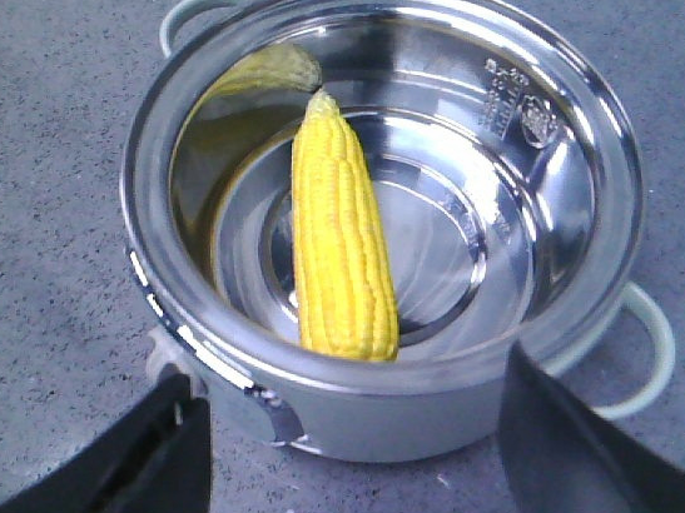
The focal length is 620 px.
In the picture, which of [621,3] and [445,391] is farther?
[621,3]

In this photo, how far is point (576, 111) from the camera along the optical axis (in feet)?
1.015

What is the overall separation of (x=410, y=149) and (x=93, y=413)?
0.248 meters

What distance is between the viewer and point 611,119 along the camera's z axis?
300 mm

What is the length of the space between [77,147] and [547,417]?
1.434 ft

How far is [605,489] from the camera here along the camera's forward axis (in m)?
0.075

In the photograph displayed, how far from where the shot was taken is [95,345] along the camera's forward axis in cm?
38.1

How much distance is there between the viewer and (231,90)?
0.328m

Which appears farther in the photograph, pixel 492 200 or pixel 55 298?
pixel 55 298

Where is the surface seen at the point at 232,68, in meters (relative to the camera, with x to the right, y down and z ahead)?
(-0.058, -0.099, 0.324)

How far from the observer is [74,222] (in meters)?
0.422

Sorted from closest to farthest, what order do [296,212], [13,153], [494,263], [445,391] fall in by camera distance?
[445,391], [296,212], [494,263], [13,153]

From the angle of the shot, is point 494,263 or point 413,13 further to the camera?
point 494,263

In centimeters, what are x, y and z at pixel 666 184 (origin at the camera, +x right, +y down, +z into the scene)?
(23.4, -5.2, 44.9)

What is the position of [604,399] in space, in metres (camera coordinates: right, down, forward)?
(0.157, 0.086, 0.374)

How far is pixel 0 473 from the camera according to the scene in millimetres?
344

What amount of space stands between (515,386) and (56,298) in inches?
14.08

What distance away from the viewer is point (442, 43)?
0.340m

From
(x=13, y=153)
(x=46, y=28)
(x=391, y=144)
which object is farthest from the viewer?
(x=46, y=28)

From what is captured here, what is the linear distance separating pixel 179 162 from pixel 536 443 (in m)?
0.244

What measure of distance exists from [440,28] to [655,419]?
0.259 meters

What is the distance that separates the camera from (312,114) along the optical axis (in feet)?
1.179

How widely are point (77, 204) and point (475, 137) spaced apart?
0.895 feet
